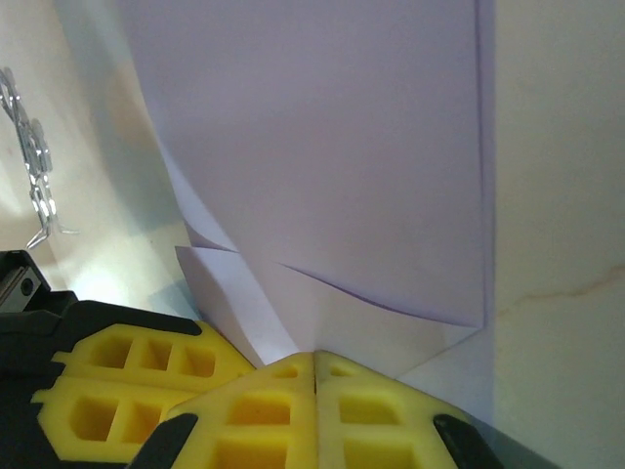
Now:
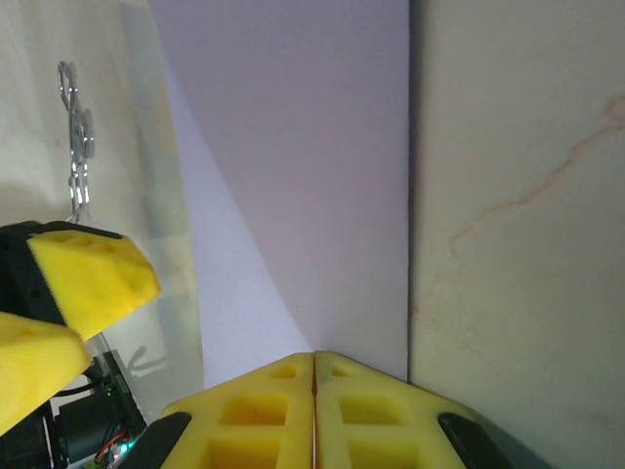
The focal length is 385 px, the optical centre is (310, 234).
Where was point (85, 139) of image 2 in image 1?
[39, 151]
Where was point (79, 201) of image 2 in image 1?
[46, 214]
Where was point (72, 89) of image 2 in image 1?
[13, 97]
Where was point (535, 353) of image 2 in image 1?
[597, 452]
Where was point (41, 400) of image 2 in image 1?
out of view
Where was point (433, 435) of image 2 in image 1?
on the gripper
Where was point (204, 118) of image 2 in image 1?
[168, 150]
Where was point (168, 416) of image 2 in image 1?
on the gripper
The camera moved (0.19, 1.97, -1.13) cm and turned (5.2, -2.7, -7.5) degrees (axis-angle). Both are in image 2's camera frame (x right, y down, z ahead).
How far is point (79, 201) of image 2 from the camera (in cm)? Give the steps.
Match in image 1: (46, 214)
Lens distortion: small
Corrected for the turn = (46, 214) rotated by (-5.2, 2.7, 7.5) degrees = (75, 217)
Shift in y = 217 - 201 = 16 px
Pixels from centre = 217 - 234 = -17 px
Depth = (focal length * move down - pixels from centre * move ahead) / shift = (385 * 1.97 - (-17) * (-1.13)) / 16 = (758.45 - 19.21) / 16 = 739.24 / 16 = 46.2 cm
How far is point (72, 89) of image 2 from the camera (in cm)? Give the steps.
Match in image 1: (13, 97)
Lens distortion: small
Corrected for the turn = (13, 97) rotated by (-5.2, 2.7, 7.5) degrees = (66, 105)
Shift in y = 105 - 89 = 16 px
Pixels from centre = 105 - 234 = -129 px
Depth = (focal length * move down - pixels from centre * move ahead) / shift = (385 * 1.97 - (-129) * (-1.13)) / 16 = (758.45 - 145.77) / 16 = 612.68 / 16 = 38.3 cm
